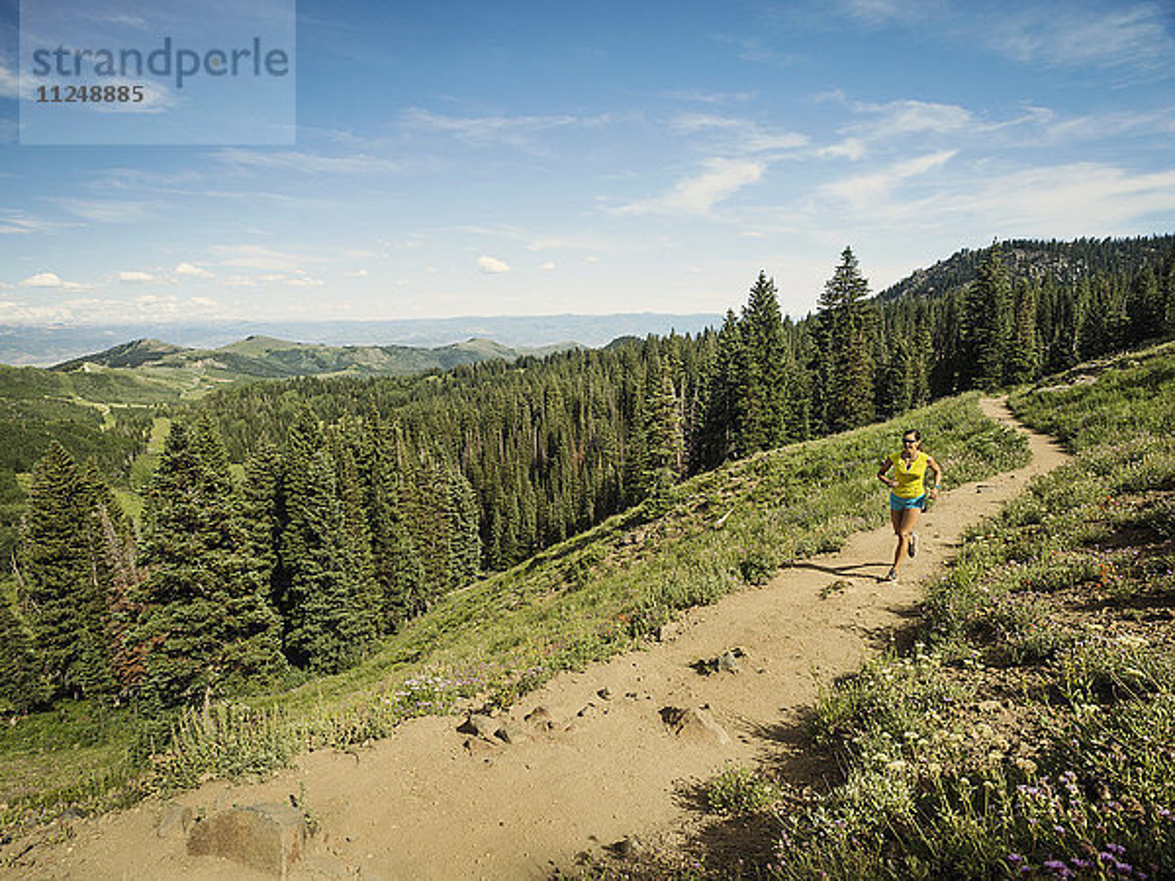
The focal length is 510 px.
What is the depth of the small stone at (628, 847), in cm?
520.1
